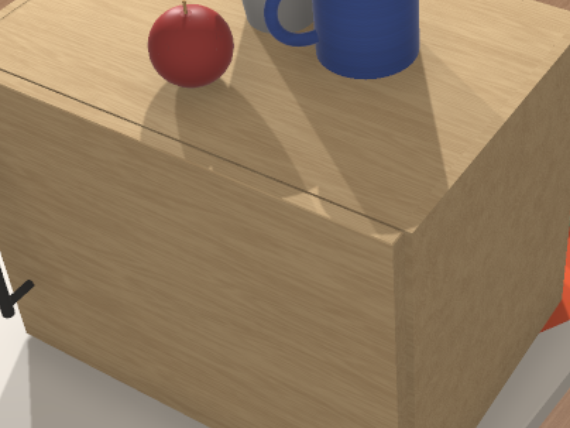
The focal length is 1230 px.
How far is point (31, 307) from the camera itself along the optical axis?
1105 millimetres

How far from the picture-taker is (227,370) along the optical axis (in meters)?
0.971

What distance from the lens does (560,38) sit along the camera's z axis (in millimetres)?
898

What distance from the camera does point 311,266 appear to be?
819mm

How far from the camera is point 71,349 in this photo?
3.647 ft

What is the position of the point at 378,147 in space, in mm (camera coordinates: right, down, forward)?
(63, -44, 823)

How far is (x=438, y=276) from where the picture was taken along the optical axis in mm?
825

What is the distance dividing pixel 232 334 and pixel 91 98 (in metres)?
0.204

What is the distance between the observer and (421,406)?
888 mm

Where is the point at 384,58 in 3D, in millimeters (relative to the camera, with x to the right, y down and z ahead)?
(71, -110, 869)

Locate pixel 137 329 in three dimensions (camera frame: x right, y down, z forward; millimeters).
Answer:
(-119, 94, 1016)

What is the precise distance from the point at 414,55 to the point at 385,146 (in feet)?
0.323

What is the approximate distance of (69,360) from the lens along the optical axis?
1.121 metres

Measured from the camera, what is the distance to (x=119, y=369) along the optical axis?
1080 mm
